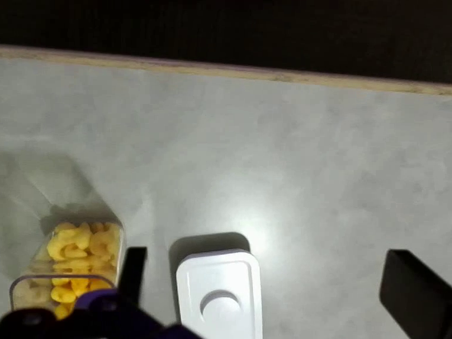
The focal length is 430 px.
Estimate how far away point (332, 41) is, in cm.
125.1
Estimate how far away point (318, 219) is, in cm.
55.7
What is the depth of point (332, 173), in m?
0.534
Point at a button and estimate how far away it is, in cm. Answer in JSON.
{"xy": [221, 307], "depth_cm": 56.2}
